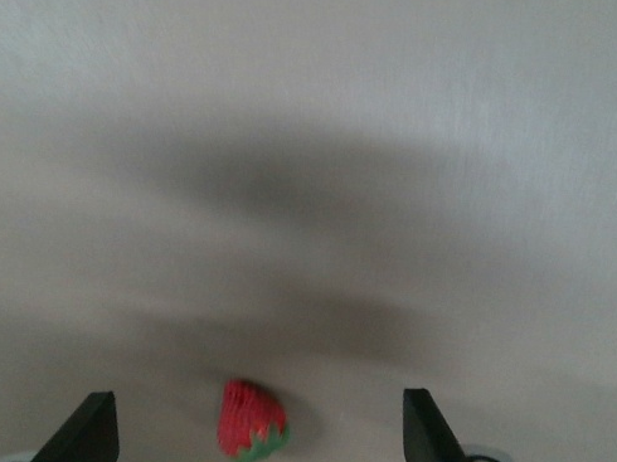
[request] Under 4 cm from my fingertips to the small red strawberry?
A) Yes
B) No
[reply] B)
